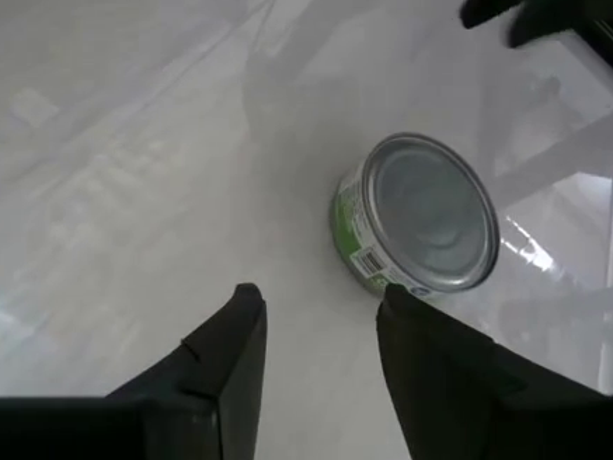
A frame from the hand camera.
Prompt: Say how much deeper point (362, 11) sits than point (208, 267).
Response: roughly 12.0 cm

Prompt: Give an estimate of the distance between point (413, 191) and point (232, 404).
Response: roughly 17.8 cm

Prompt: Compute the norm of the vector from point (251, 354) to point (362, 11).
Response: roughly 29.5 cm

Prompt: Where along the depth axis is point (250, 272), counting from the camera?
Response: roughly 20.3 cm

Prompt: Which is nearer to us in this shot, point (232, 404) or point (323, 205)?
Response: point (232, 404)

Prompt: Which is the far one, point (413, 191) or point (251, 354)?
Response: point (413, 191)

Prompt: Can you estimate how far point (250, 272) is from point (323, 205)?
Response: roughly 5.7 cm

